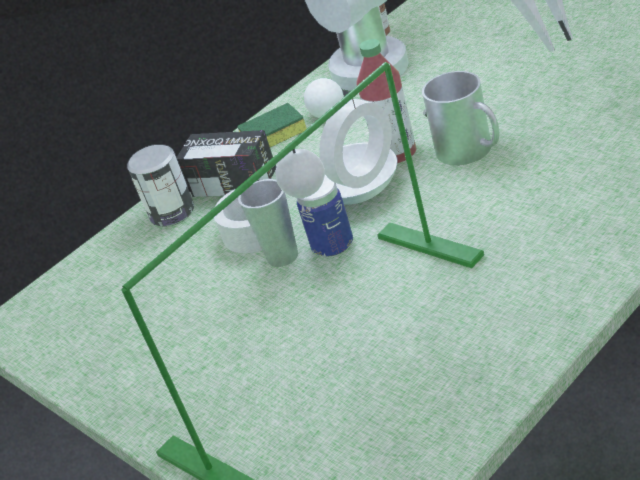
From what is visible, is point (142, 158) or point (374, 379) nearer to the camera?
point (374, 379)

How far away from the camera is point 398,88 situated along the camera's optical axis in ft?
5.250

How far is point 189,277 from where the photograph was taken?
61.60 inches

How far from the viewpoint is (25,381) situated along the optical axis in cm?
147.1

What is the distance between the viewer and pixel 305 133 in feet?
4.021

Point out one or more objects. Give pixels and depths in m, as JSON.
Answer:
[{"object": "cup", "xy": [270, 221], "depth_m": 1.474}, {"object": "can", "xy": [161, 185], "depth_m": 1.632}]

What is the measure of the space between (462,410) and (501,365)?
80 millimetres

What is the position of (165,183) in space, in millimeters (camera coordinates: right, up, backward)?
(-234, 86, -1633)

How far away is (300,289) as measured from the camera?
4.857 ft

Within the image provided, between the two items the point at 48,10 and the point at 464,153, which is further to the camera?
the point at 48,10

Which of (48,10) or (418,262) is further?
(48,10)

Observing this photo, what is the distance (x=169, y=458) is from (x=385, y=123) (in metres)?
0.483

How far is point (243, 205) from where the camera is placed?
1469 mm

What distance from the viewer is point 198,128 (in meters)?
3.576

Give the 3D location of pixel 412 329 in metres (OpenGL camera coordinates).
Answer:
(0.117, -0.113, -1.363)

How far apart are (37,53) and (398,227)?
3.223 m

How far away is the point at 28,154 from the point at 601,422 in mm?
2295

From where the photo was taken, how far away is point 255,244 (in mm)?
1565
